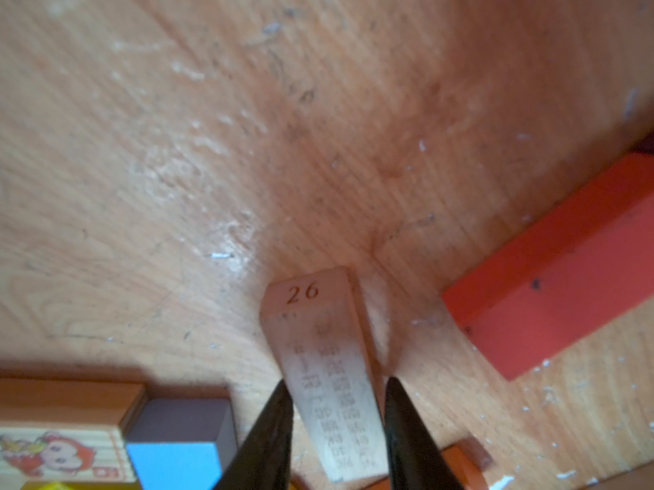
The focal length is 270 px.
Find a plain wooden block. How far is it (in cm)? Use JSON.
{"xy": [307, 312], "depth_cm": 7.1}
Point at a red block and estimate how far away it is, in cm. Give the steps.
Position in the image: (626, 237)
Edge pixels: (552, 211), (620, 314)
Size in the image = sqrt((620 - 552)^2 + (314 - 211)^2) = 123 px
Actual size ≈ 3.3 cm
Distance from the camera = focal length * actual size / size in the image = 270 * 3.3 / 123 = 7.2 cm
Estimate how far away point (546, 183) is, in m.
0.075
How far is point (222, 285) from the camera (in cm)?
8.3
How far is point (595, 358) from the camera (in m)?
0.102
